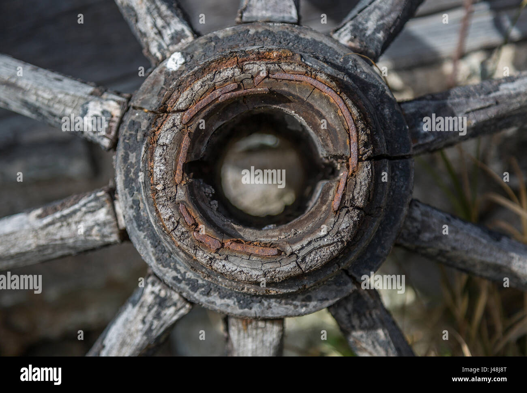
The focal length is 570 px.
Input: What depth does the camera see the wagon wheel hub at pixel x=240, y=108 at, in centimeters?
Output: I'd estimate 44.5cm.
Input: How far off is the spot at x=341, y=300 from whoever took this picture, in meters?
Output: Depth: 0.482m.
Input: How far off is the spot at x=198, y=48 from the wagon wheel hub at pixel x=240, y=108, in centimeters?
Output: I'd say 6.2cm.
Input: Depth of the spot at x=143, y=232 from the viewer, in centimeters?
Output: The depth is 46.2cm.
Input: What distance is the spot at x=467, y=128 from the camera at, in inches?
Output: It's 19.0in away.
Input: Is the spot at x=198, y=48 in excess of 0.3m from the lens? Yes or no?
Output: yes
